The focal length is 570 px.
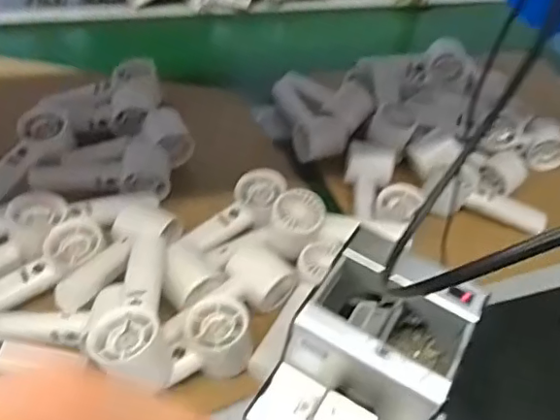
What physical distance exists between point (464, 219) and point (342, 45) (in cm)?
64.0

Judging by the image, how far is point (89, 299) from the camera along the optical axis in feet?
1.762

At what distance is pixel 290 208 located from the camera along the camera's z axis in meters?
0.599

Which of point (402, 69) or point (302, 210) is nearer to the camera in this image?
point (302, 210)

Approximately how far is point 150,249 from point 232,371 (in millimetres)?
145

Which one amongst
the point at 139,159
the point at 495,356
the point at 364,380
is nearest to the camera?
the point at 364,380

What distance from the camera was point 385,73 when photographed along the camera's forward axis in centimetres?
83.3

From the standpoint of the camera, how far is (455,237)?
721mm

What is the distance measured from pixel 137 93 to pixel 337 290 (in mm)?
426

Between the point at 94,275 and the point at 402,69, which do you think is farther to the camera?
the point at 402,69

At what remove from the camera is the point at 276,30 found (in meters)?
1.192

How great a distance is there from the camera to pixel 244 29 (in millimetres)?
1175

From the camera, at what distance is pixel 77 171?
0.678 m

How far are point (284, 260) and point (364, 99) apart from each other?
0.298 m

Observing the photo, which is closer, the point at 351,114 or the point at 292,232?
the point at 292,232

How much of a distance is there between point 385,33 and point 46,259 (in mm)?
905

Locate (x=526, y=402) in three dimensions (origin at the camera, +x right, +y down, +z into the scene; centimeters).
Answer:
(26.8, 20.9, 60.6)

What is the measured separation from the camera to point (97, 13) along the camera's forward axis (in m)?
1.029

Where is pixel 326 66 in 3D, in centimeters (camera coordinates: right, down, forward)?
(10.4, -31.8, 124.8)

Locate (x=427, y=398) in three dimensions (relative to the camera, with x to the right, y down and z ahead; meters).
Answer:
(0.105, 0.134, 0.400)

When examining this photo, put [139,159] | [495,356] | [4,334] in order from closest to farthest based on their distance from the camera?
[4,334], [495,356], [139,159]

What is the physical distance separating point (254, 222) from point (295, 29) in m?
0.678

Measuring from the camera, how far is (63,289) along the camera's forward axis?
53.1 centimetres
